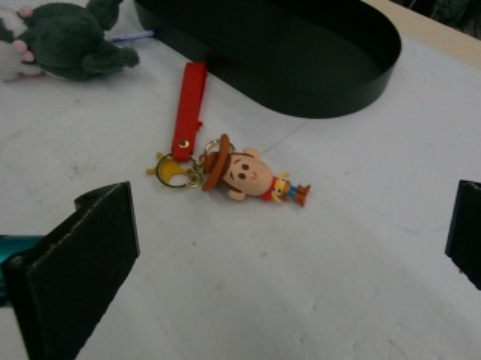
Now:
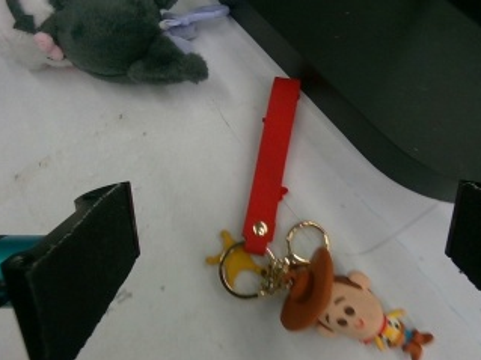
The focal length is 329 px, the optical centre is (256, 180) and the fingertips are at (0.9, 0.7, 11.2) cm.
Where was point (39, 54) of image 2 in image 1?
[16, 58]
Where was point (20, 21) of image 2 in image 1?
[3, 34]
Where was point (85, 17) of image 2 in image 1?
[50, 27]
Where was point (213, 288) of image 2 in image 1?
[153, 189]
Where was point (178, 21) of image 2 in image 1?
[117, 36]
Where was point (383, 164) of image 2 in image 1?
[272, 103]
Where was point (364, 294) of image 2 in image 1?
[255, 159]
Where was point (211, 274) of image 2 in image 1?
[151, 180]
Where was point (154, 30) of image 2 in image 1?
[99, 37]
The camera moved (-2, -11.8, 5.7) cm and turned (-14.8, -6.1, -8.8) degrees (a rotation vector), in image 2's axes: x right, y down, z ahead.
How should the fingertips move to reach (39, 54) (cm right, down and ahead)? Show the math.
Same point in image 1: (16, 58)
Lens distortion: small
Corrected for the turn = (16, 58) rotated by (14.8, 6.1, 8.8) degrees = (64, -76)
Parallax in y = -76 - 54 = -130 px
Pixels from centre = -76 - 180 = -256 px
Depth = (focal length × move down - pixels from centre × move ahead) / parallax = (329 × (-11.8) - (-256) × 5.7) / (-130) = (-3882.2 - (-1459.2)) / (-130) = -2423 / (-130) = 18.6 cm
Right of the camera ≈ -12.4 cm
Down from the camera ≈ -7.2 cm
Offset = (right, down, depth) - fingertips = (-12.4, -7.2, 18.6) - (0.9, 0.7, 11.2) = (-13.3, -7.9, 7.4) cm
Between the fingers? no
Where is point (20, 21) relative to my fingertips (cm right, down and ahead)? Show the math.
Same point in image 1: (3, 34)
Lens distortion: small
Corrected for the turn = (3, 34) rotated by (14.8, 6.1, 8.8) degrees = (50, -108)
Parallax in y = -108 - 21 = -129 px
Pixels from centre = -108 - 180 = -288 px
Depth = (focal length × move down - pixels from centre × move ahead) / parallax = (329 × (-11.8) - (-288) × 5.7) / (-129) = (-3882.2 - (-1641.6)) / (-129) = -2240.6 / (-129) = 17.4 cm
Right of the camera = (x - centre x) × depth / focal length = (20 - 256) × 17.4 / 329 = -12.5 cm
Down from the camera = (y - centre y) × depth / focal length = (21 - 180) × 17.4 / 329 = -8.4 cm
Offset = (right, down, depth) - fingertips = (-12.5, -8.4, 17.4) - (0.9, 0.7, 11.2) = (-13.4, -9.1, 6.2) cm
Between the fingers? no
